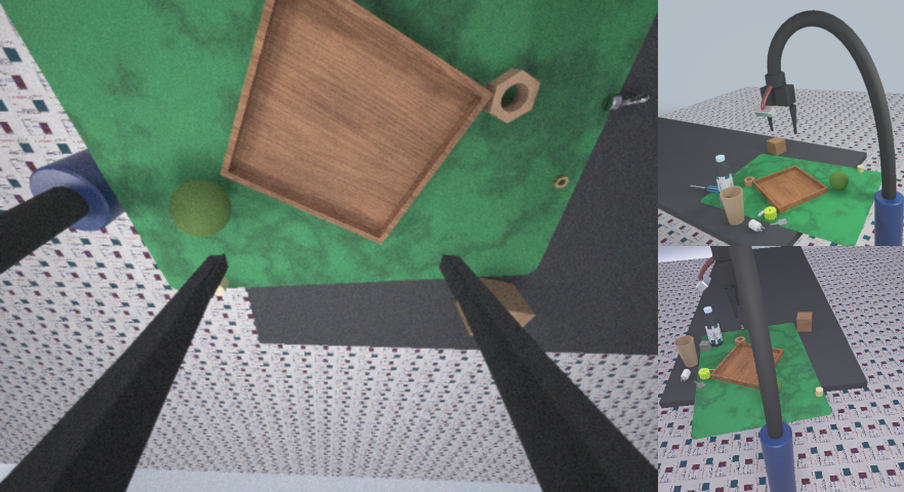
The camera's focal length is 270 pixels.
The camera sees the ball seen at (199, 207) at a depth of 11.5 inches.
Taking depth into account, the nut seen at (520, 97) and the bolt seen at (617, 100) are 3.5 inches apart.
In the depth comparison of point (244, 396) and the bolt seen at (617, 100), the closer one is the bolt seen at (617, 100).
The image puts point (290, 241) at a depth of 15.3 inches.
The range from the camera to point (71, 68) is 10.7 inches.
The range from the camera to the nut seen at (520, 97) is 10.5 inches.
